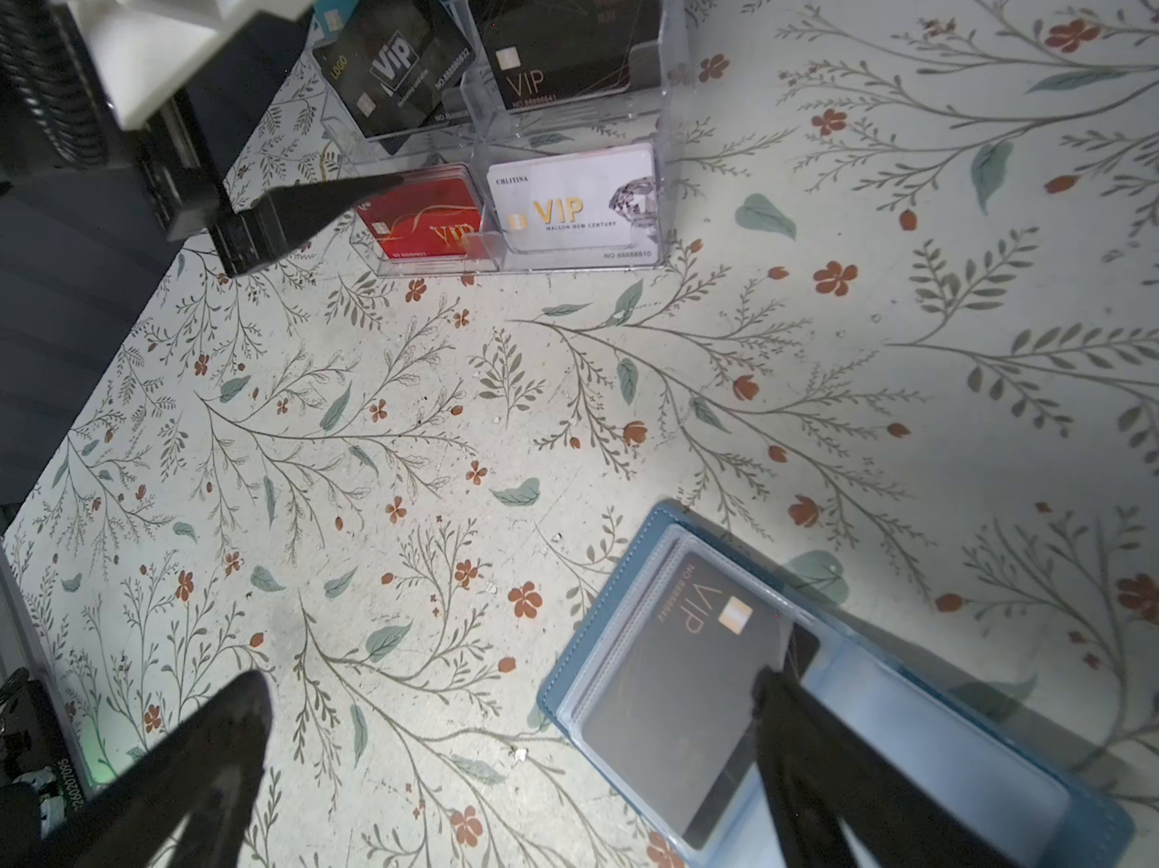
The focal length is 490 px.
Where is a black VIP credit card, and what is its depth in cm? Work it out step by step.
Pixel: (668, 726)
Endpoints: (637, 793), (757, 597)
Size in the image = sqrt((757 - 637)^2 + (793 - 597)^2) = 230 px
True size ≈ 8.6 cm
Depth = focal length * true size / size in the image = 490 * 8.6 / 230 = 18.3 cm
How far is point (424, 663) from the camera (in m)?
0.25
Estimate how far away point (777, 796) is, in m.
0.09
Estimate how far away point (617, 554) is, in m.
0.23
